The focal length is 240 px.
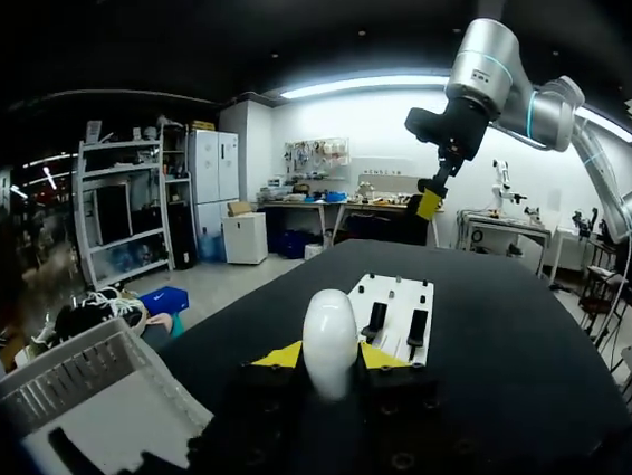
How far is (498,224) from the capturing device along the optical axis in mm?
1799

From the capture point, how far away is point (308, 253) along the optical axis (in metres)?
3.008

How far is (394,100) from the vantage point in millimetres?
2872

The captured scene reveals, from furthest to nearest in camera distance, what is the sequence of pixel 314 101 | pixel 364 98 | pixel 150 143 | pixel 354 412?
1. pixel 314 101
2. pixel 364 98
3. pixel 150 143
4. pixel 354 412

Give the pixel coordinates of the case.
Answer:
(331,341)

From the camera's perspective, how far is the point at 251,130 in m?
3.566

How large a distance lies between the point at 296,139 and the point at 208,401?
4.007m

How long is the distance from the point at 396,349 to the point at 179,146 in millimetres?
3740

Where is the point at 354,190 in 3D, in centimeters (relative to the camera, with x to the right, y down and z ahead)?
(55.6, -69.2, 338.0)

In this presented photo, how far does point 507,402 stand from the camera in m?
0.145

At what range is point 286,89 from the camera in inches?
127.38

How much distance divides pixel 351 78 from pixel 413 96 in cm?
92.7

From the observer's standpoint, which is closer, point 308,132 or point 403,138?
point 403,138

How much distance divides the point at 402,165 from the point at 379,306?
3080mm

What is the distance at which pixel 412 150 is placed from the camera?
2882 mm

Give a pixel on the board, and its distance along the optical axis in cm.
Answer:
(394, 292), 43.7 cm

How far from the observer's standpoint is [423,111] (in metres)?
0.264

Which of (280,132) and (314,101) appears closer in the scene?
(314,101)

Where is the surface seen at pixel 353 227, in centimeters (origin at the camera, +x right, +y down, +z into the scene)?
(45.6, -12.5, 286.1)

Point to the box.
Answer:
(84, 386)
